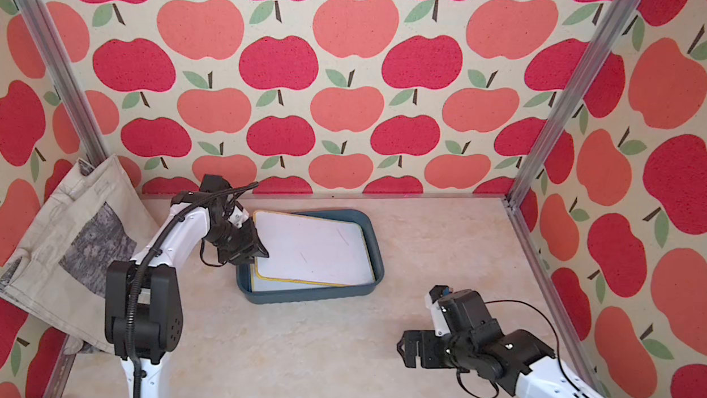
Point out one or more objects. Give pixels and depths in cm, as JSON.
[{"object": "beige printed tote bag", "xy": [103, 224], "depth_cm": 90.6}]
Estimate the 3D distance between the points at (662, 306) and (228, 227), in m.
0.84
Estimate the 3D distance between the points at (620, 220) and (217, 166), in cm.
97.4
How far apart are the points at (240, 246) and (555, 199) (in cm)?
83.5
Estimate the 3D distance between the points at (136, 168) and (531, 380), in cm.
107.5
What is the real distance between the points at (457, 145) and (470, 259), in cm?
31.5
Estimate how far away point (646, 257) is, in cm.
79.4
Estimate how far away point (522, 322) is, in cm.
97.4
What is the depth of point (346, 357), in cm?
92.3
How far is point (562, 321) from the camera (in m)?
1.02
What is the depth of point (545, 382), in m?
0.53
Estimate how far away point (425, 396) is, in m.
0.87
